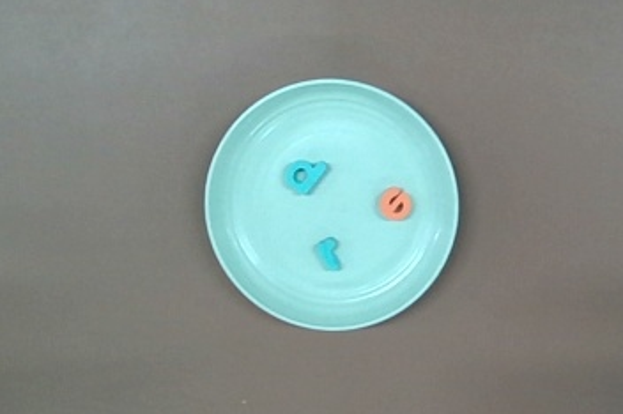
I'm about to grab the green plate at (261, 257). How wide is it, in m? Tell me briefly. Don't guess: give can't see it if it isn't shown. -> Probably around 0.199 meters.
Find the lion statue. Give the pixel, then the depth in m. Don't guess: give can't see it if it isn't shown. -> can't see it
